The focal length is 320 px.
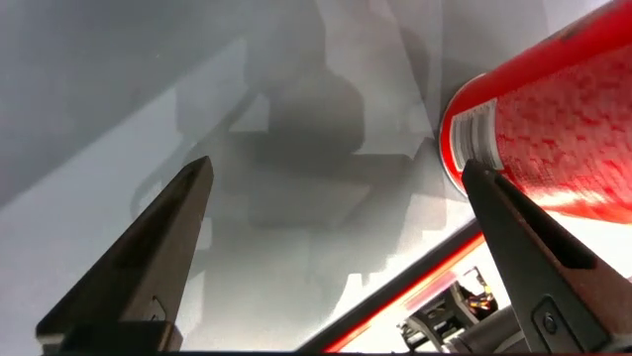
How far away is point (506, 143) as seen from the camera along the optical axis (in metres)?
0.111

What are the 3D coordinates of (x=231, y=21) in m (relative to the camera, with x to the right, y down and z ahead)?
(-0.042, -0.078, 0.164)

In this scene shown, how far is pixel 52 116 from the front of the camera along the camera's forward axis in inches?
6.37

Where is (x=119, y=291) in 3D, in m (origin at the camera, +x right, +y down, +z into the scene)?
(-0.044, 0.025, 0.072)

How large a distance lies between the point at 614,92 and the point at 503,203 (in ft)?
0.127

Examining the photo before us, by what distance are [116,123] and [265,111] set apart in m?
0.075

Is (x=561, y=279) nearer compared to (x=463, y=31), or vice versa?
(x=561, y=279)

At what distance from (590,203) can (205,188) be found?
12.3cm

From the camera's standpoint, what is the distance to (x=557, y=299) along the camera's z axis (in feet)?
0.250

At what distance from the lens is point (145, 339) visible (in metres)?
0.062

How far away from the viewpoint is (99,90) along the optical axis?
0.533 ft

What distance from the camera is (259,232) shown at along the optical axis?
0.529 feet

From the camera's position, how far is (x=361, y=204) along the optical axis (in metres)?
0.162

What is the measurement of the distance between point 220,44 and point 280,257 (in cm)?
11.0

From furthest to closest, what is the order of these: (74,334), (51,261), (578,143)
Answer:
(51,261), (578,143), (74,334)

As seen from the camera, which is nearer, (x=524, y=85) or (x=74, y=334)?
(x=74, y=334)

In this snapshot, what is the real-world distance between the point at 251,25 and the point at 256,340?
0.515ft

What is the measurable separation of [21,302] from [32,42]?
0.129 meters

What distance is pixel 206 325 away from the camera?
0.524ft

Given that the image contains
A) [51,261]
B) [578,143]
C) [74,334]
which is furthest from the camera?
[51,261]

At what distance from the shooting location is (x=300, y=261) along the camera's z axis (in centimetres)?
16.1

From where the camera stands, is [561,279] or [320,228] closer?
[561,279]

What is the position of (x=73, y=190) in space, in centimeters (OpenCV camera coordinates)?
(-12.0, 0.6, 16.1)
